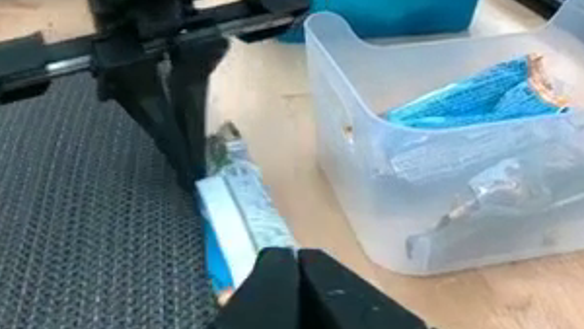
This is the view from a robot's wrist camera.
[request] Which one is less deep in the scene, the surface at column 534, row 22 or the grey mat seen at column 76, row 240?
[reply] The grey mat seen at column 76, row 240
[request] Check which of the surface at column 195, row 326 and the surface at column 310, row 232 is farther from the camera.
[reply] The surface at column 310, row 232
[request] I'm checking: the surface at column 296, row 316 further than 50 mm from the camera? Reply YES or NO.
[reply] YES
